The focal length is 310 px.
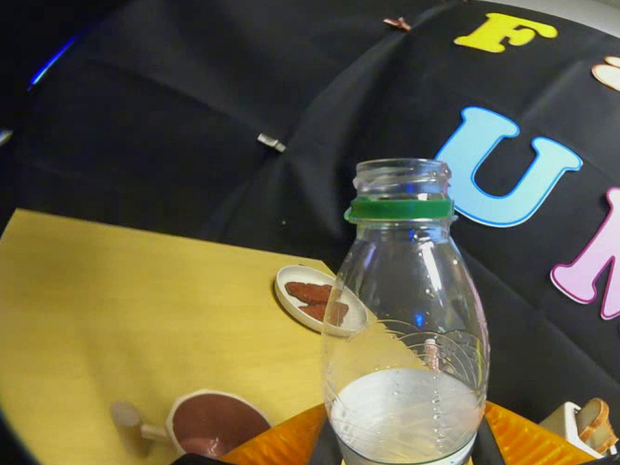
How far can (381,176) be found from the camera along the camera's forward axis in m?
0.091

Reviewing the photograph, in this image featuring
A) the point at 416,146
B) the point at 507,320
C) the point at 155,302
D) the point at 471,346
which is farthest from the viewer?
the point at 416,146

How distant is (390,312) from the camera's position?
0.084m

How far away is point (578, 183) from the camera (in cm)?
45.8

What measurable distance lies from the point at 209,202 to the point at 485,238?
2.724ft

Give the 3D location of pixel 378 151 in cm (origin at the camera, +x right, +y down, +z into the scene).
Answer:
(18.0, -26.9, 84.0)

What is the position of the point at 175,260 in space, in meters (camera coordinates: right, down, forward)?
(-0.263, 0.047, 0.548)

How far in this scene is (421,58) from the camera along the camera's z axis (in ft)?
2.762

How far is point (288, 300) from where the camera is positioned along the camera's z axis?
527 mm

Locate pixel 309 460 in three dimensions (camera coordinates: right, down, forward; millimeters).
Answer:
(-8, 88, 79)

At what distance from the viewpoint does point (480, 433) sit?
0.080m

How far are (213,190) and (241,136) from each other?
0.209 meters

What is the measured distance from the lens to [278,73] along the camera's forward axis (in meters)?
0.874

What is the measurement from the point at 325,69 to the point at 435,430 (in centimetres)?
112.3

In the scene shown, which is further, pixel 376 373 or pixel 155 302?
pixel 155 302

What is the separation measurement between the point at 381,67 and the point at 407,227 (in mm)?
1102

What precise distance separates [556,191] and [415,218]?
2.064ft

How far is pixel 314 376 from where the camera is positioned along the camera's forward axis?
1.242 ft

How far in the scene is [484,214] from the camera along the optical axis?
23.21 inches

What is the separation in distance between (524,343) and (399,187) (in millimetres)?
603

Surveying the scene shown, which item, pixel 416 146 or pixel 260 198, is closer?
pixel 416 146

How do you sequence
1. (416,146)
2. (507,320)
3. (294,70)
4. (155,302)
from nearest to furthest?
(155,302) → (507,320) → (416,146) → (294,70)

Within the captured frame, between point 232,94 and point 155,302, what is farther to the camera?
point 232,94
